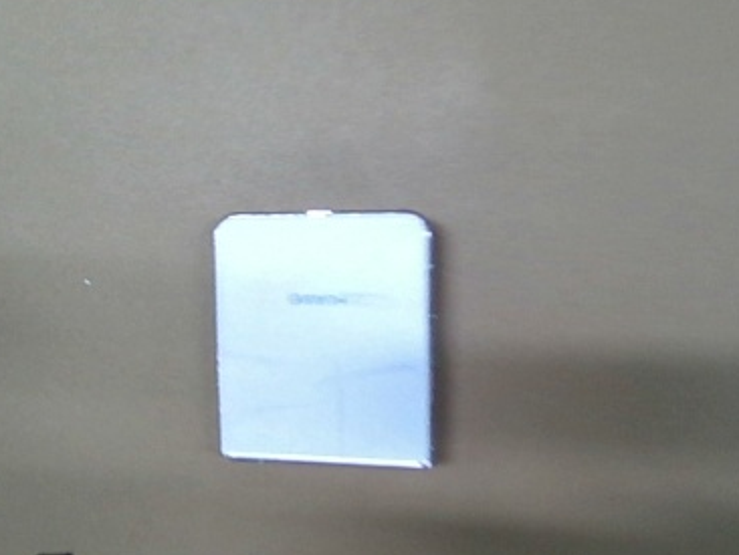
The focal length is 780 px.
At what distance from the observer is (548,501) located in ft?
0.878

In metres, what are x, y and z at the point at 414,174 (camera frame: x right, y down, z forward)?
(0.016, -0.035, 0.269)

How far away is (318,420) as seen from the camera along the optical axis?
26.2 centimetres

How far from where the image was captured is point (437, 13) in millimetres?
265

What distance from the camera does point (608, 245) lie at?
260 mm

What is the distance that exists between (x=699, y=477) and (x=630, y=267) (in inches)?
2.92

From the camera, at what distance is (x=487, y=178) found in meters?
0.265

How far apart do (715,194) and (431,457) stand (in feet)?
0.415

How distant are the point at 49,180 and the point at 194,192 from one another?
0.058 meters

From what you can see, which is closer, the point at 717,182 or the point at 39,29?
the point at 717,182

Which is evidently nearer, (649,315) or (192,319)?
(649,315)

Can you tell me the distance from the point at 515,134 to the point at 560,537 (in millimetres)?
139

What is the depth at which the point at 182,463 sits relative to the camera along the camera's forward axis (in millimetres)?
288

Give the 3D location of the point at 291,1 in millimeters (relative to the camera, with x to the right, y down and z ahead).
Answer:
(-27, -96, 273)

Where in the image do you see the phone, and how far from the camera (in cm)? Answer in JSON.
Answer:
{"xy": [326, 340], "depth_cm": 26.0}

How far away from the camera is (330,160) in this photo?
0.274m

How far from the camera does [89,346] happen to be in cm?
29.2
